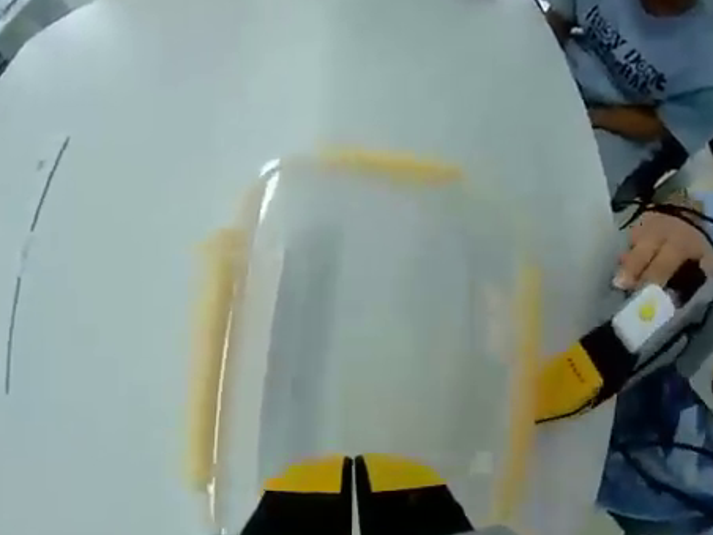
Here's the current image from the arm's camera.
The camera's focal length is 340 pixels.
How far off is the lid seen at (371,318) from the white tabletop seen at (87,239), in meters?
0.252

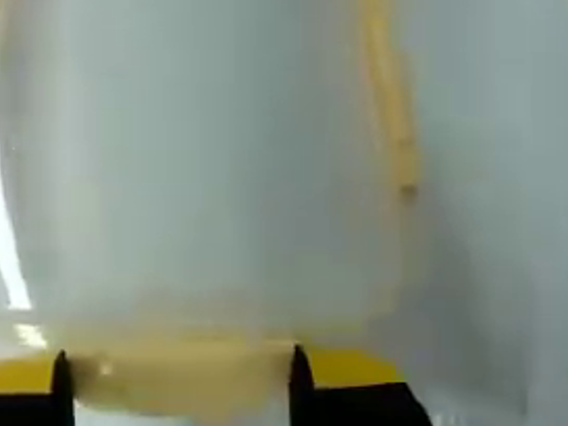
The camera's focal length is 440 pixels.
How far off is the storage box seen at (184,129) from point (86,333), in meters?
0.077

